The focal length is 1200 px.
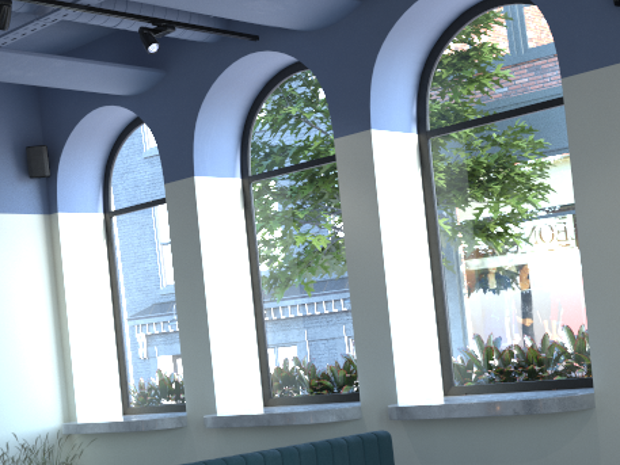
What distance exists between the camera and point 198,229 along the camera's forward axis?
8.48 metres

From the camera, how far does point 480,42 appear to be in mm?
7560

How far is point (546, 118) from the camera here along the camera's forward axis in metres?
7.26

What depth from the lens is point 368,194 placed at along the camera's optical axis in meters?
7.48

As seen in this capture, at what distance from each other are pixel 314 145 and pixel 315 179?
0.23m

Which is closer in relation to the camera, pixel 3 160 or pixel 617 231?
pixel 617 231

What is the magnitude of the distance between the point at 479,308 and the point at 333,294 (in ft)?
3.88

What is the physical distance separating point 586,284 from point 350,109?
193cm

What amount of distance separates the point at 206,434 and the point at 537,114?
3.16 metres

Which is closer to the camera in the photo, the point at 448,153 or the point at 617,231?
the point at 617,231

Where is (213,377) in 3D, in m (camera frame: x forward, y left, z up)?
(8.36, 0.67, -1.02)

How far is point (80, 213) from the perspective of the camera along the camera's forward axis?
9.74 m

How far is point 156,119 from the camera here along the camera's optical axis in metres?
8.78

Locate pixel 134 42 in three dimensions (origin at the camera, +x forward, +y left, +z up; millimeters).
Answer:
(8941, 1293, 1394)

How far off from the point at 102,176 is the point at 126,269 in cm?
80

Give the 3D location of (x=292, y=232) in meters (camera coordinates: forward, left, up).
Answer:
(8.56, 0.13, 0.00)

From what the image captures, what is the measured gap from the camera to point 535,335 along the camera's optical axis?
23.9 feet

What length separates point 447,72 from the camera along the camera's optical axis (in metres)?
7.72

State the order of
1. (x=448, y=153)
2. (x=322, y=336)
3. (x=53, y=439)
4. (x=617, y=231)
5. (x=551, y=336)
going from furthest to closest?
1. (x=53, y=439)
2. (x=322, y=336)
3. (x=448, y=153)
4. (x=551, y=336)
5. (x=617, y=231)

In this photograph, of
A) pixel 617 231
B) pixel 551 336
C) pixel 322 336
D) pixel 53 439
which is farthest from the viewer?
pixel 53 439

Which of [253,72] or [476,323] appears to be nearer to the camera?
[476,323]

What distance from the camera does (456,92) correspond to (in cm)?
767

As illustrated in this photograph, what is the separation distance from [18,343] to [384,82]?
3.65 meters
